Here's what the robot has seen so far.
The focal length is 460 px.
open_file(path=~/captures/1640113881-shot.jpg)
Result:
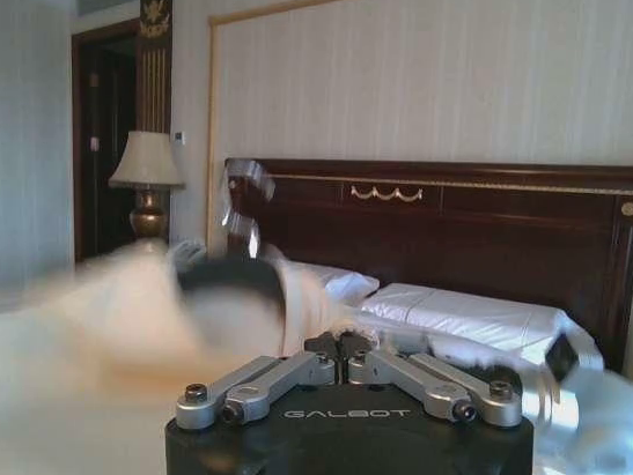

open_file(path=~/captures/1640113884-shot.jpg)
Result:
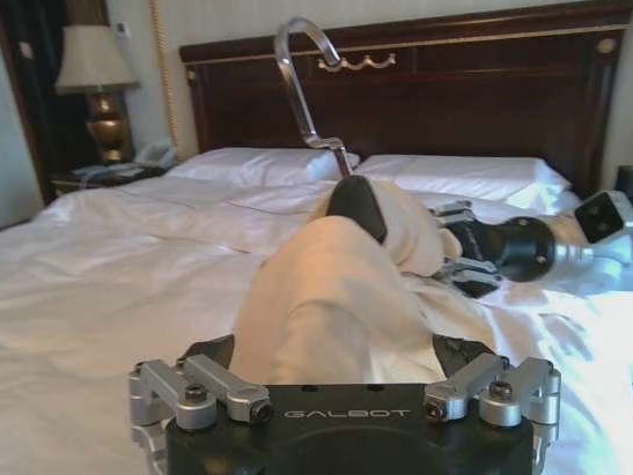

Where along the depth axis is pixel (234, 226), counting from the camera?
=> 1.2 metres
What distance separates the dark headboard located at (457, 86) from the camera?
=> 1.8 metres
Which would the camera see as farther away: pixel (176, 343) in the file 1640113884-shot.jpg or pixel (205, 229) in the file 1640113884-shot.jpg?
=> pixel (205, 229) in the file 1640113884-shot.jpg
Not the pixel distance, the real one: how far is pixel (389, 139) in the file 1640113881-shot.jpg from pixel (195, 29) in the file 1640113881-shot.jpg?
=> 1.5 metres
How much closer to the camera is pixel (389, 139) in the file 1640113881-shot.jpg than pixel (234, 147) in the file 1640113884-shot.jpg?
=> 0.3 metres
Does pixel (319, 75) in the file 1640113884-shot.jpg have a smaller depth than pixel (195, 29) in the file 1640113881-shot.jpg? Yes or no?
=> yes
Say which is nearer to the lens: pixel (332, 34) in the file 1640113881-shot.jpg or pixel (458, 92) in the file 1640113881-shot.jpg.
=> pixel (458, 92) in the file 1640113881-shot.jpg
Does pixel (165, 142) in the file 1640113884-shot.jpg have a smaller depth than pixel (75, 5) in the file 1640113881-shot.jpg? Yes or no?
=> yes
